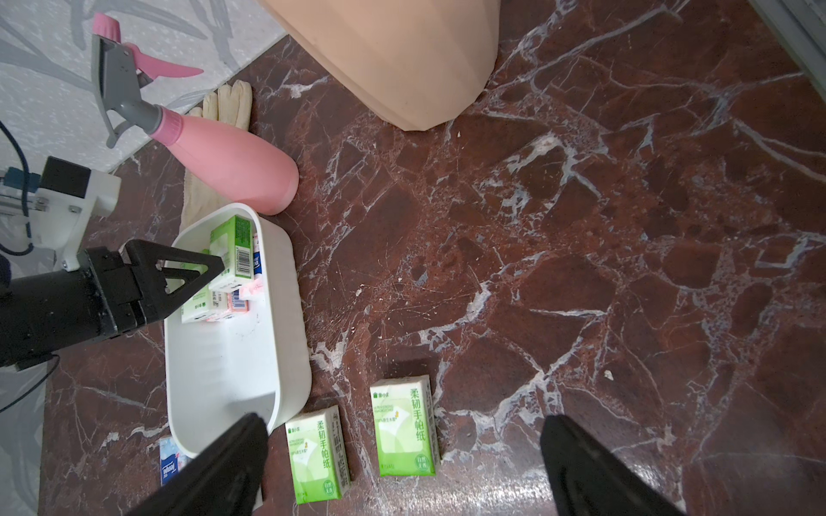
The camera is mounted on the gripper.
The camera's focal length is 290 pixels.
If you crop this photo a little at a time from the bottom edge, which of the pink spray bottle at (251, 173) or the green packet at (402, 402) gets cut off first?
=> The green packet.
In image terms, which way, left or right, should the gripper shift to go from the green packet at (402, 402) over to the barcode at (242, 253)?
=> Left.
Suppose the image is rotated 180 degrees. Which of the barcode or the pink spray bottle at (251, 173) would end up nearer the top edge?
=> The barcode.
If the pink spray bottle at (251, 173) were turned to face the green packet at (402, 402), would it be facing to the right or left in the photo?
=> Right.
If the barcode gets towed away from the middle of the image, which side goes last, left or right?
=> Right.
